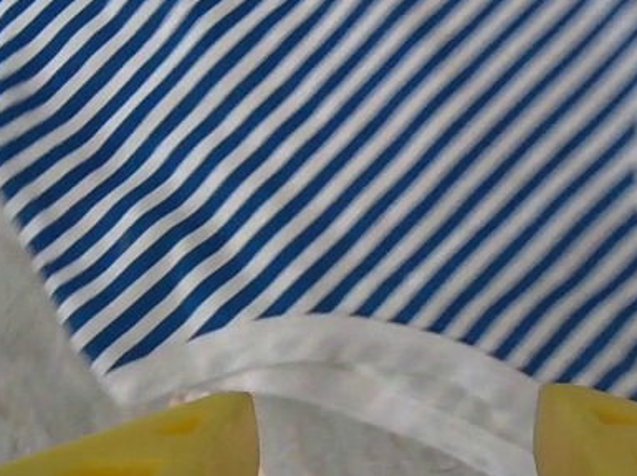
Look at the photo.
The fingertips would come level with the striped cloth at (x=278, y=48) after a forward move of 13 cm.
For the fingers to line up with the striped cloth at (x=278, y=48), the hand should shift 4 cm left.
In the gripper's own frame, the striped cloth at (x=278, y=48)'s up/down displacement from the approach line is 2 cm up.
